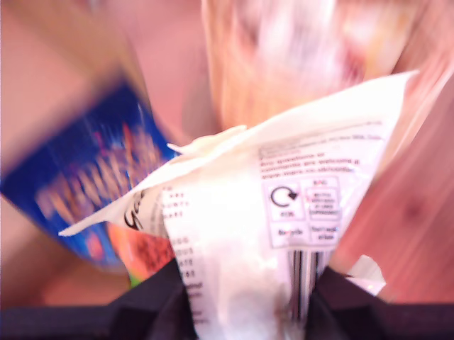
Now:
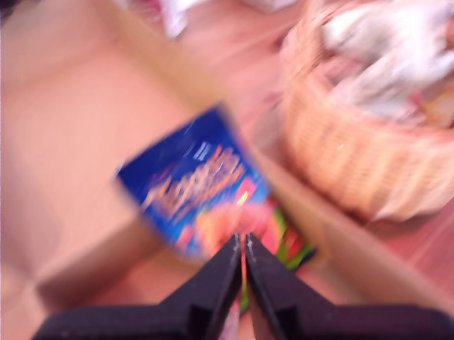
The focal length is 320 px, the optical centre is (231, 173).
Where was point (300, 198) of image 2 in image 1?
hidden
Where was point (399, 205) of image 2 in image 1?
hidden
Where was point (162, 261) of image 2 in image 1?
hidden
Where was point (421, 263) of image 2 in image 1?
hidden
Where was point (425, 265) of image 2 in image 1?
hidden
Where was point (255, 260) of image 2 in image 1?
on the gripper
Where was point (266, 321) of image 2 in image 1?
on the gripper
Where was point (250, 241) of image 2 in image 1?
on the gripper
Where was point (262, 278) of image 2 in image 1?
on the gripper
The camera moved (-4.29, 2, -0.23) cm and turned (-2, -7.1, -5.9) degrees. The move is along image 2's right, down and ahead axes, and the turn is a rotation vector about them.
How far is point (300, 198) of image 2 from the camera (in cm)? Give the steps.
In image 1: hidden, so can't triangulate
Estimated depth ≈ 25.7 cm
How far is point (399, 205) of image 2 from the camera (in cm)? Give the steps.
In image 1: hidden, so can't triangulate
Estimated depth ≈ 26.9 cm
